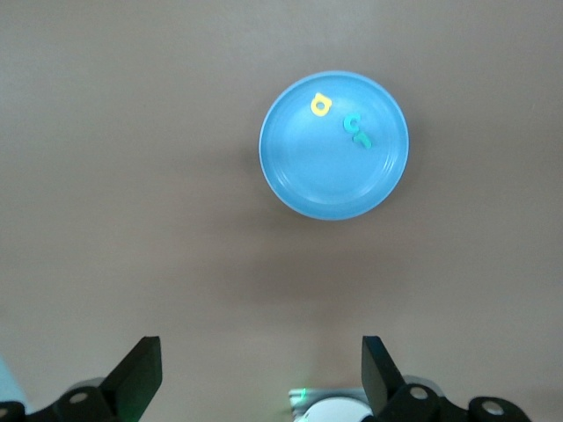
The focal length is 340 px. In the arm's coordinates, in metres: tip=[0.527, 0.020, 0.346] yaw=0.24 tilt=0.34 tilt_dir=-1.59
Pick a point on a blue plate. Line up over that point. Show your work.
Blue plate: pixel (332, 149)
Going straight down, the gripper lands at: (298, 159)
Gap right in the image: about 0.048 m
Gap up in the image: about 0.015 m
Image right, in the arm's axes = (cos(yaw), sin(yaw)) = (cos(0.24), sin(0.24)) = (0.971, 0.238)
Image up, in the arm's axes = (-sin(yaw), cos(yaw)) = (-0.238, 0.971)
Move = gap right * image right + gap up * image up = 0.048 * (0.971, 0.238) + 0.015 * (-0.238, 0.971) = (0.043, 0.026) m
New position = tip + move = (0.527, 0.020) + (0.043, 0.026) = (0.570, 0.046) m
Length of the move = sqrt(0.043^2 + 0.026^2) = 0.050 m
Lined up before the move (within 0.02 m)? 0.050 >= 0.02, so no
